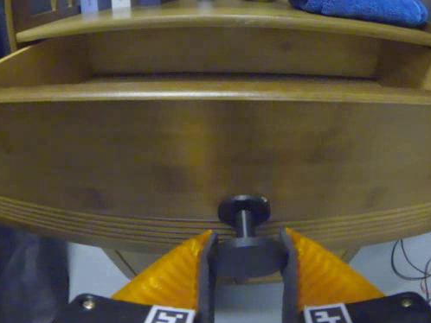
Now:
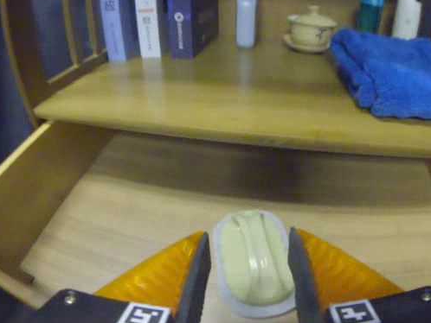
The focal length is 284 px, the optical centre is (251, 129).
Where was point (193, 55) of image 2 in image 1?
[160, 2]
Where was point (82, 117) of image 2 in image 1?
[62, 32]
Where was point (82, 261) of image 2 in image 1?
hidden
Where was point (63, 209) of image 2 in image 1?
hidden
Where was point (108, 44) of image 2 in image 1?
out of view
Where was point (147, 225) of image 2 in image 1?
hidden
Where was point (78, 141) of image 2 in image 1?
[52, 73]
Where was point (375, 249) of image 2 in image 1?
hidden
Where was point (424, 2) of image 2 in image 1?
out of view
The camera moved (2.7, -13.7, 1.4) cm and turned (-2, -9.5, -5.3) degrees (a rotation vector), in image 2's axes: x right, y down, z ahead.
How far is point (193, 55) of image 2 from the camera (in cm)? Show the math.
In image 1: (160, 2)
Lens distortion: too large to triangulate
Estimated depth ~ 39.8 cm
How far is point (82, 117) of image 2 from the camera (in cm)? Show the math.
In image 1: (62, 32)
Lens distortion: too large to triangulate
Estimated depth ~ 25.7 cm
